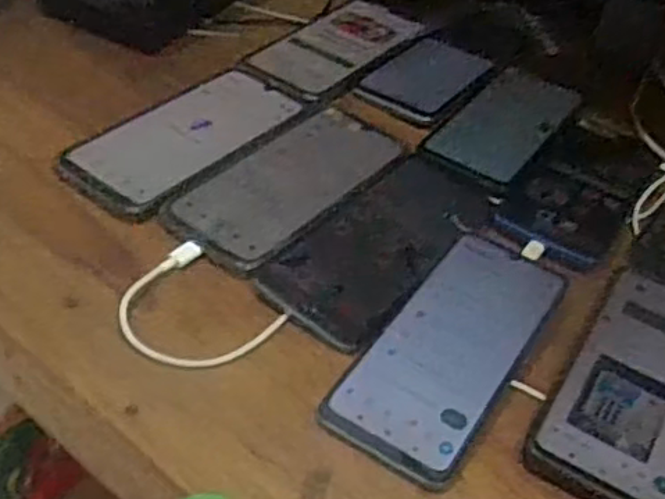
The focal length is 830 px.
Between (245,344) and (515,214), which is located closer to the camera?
(245,344)

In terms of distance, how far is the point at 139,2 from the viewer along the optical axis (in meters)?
0.66

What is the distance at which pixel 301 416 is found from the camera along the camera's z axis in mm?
421

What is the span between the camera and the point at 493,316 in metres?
0.46

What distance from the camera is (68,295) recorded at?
1.542 feet

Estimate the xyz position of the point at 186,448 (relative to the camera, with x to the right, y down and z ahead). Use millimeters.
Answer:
(-71, 96, 406)

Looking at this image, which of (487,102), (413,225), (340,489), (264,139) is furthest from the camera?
(487,102)

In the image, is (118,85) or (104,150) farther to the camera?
(118,85)

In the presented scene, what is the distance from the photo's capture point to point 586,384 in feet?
1.44

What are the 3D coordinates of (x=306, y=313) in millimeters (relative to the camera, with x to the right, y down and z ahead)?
(-15, 36, 467)

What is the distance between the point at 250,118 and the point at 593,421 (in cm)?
31.6

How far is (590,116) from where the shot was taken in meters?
0.65

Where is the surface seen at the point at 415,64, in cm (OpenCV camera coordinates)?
(7.0, -15.5, 69.1)

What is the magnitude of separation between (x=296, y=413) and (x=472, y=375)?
0.10 m

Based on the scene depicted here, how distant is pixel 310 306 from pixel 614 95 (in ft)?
1.17

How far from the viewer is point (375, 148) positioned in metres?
0.58

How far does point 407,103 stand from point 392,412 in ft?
0.99

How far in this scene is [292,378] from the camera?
438mm

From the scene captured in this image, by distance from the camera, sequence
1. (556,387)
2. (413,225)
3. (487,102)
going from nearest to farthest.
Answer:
(556,387)
(413,225)
(487,102)

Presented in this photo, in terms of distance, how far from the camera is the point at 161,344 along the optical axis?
451 millimetres

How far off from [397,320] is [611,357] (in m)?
0.12

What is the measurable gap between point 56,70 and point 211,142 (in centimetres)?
15.3

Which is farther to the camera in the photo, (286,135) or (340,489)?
(286,135)
